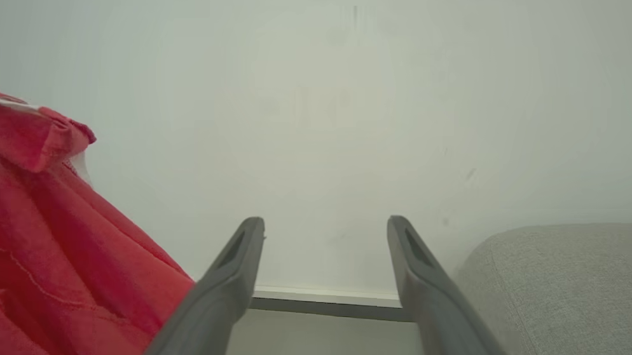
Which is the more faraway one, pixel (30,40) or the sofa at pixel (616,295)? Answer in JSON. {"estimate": "pixel (30,40)"}
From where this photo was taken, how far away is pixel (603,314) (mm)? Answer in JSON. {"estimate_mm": 213}
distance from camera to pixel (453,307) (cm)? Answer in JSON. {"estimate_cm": 7.0}
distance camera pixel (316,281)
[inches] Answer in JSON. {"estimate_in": 25.1}
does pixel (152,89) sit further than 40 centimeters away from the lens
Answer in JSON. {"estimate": true}
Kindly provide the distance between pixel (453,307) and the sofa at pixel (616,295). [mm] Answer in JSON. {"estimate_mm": 276}
